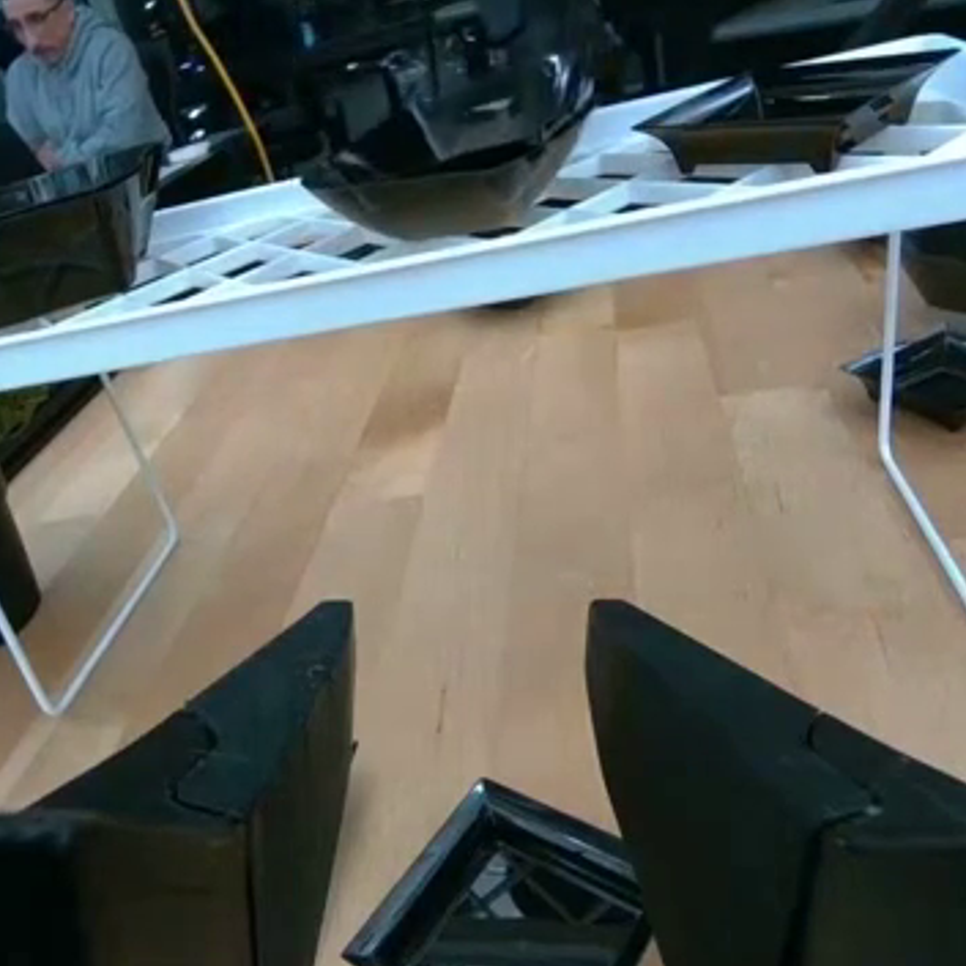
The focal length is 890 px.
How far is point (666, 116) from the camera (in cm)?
25.6
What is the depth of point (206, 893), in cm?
4.9
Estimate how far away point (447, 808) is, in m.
0.26
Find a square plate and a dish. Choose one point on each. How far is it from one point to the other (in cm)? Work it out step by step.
Square plate: pixel (518, 893), depth ~ 22.8 cm
Dish: pixel (742, 129), depth ~ 23.1 cm
Offset in the image plane ~ 20.7 cm
Depth offset = 23.1 - 22.8 = 0.3 cm
Straight-line distance = sqrt(offset in the image plane**2 + depth offset**2) = sqrt(20.7**2 + 0.3**2) = 20.7 cm
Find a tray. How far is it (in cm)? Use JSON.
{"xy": [961, 373], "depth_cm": 36.2}
